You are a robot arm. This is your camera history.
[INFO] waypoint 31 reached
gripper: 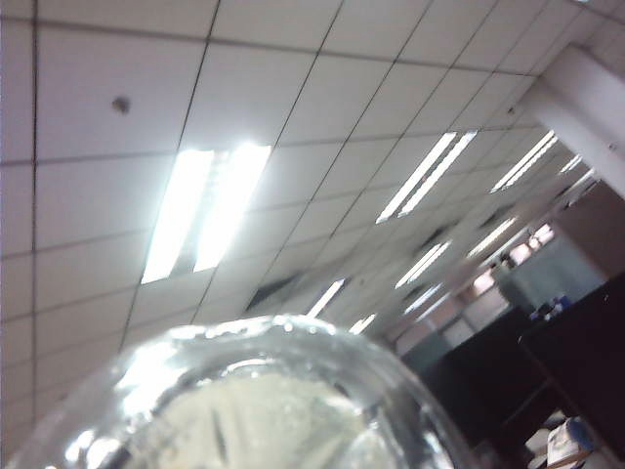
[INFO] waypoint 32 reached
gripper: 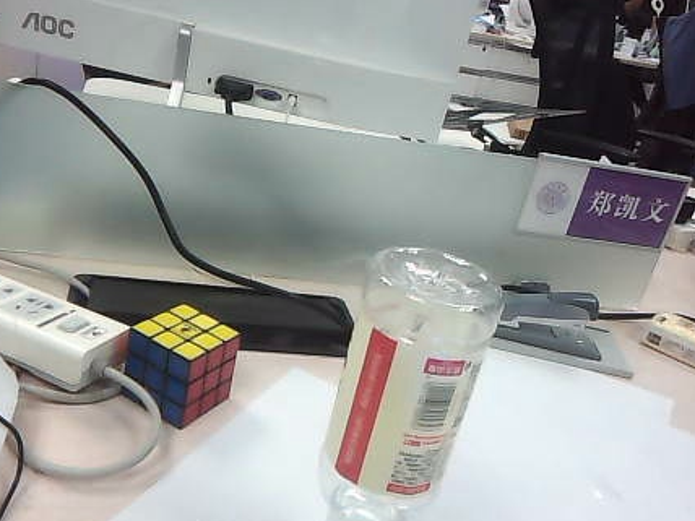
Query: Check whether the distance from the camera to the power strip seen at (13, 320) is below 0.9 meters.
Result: yes
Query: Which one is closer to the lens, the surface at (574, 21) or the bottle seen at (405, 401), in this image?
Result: bottle seen at (405, 401)
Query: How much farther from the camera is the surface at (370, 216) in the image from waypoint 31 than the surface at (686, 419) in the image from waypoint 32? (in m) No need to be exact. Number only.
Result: 3.1
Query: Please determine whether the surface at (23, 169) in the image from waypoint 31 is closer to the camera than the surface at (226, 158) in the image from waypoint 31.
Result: yes
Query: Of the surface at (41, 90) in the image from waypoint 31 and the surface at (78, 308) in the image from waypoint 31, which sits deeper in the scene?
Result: surface at (78, 308) in the image from waypoint 31
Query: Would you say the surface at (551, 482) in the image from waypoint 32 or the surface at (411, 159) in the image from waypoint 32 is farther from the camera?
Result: surface at (411, 159) in the image from waypoint 32
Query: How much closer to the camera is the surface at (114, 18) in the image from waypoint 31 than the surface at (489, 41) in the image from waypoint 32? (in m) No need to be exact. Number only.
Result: 2.3
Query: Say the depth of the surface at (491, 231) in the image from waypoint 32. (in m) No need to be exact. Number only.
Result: 0.8
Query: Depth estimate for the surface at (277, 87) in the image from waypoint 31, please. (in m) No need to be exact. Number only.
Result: 2.0
